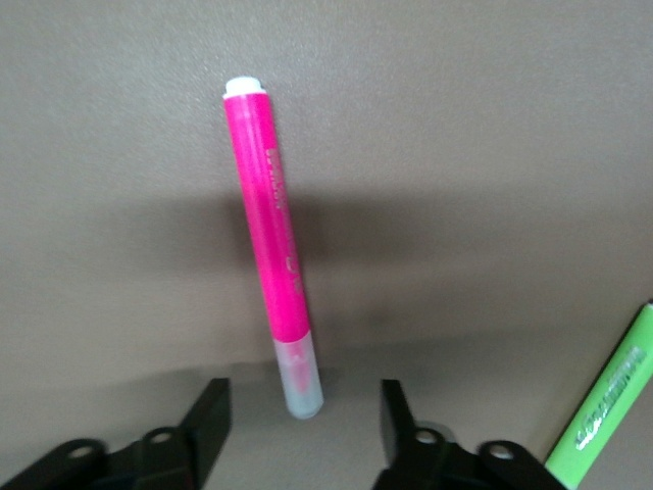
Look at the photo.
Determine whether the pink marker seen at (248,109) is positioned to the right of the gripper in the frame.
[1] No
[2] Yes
[1]
